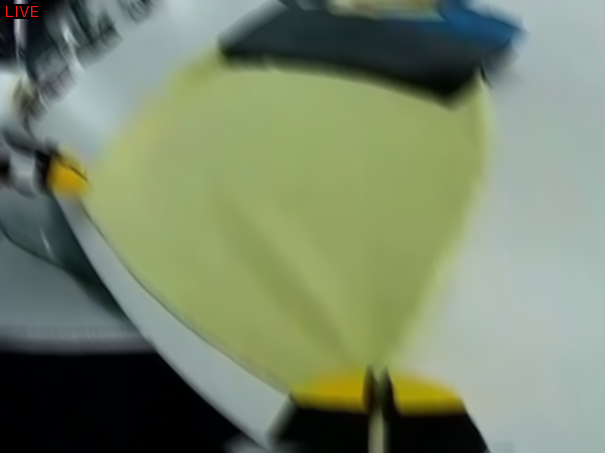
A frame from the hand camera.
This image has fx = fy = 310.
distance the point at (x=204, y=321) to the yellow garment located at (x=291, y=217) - 7.3 centimetres
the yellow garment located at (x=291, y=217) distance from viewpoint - 16.6 centimetres
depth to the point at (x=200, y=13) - 57.0 centimetres
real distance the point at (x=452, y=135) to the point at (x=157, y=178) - 21.9 centimetres
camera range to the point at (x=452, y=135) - 17.0 centimetres
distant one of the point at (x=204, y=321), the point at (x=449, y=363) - the point at (x=204, y=321)
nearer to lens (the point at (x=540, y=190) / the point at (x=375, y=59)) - the point at (x=540, y=190)
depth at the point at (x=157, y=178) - 23.1 centimetres
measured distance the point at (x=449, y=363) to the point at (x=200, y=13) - 77.7 centimetres
